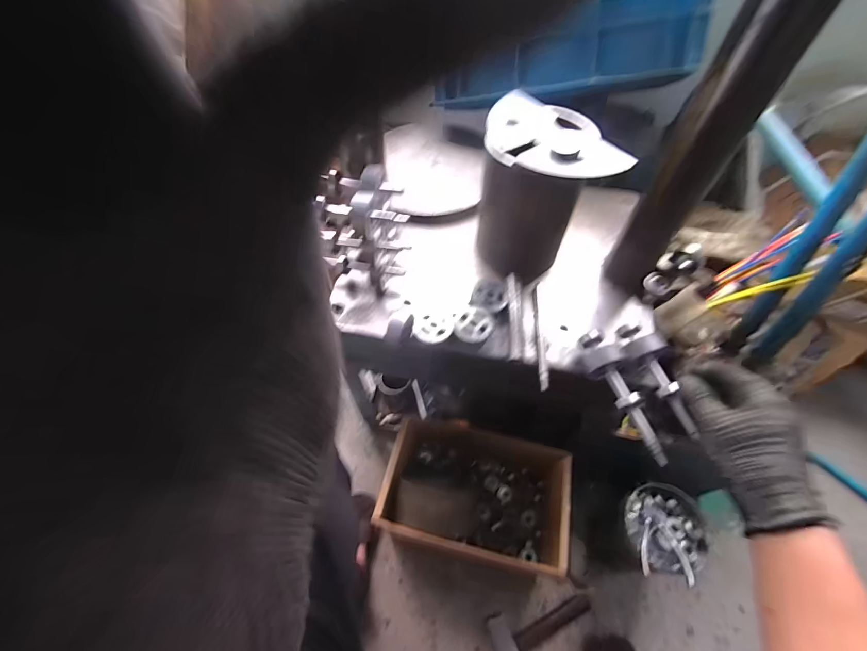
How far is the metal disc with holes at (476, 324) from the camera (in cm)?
50.4
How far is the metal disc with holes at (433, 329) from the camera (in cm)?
50.6
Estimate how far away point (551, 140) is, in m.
0.446
